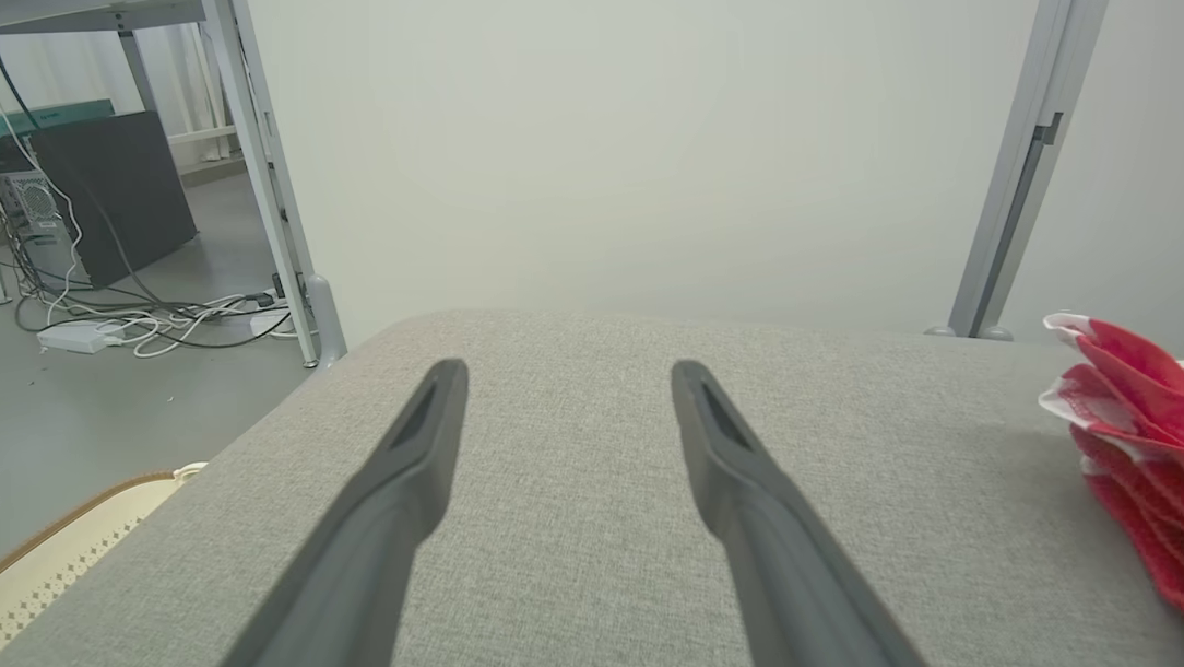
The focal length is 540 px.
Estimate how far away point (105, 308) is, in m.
1.518
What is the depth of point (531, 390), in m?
0.368
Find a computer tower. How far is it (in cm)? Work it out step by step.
Position in the image: (103, 155)
Opposite edges: (66, 123), (117, 279)
Size in the image = √((117 - 66)² + (279 - 123)²) = 164 px
Physical size ≈ 45.6 cm
Depth = focal length × physical size / size in the image = 540 × 45.6 / 164 = 150.1 cm
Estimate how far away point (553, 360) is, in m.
0.410
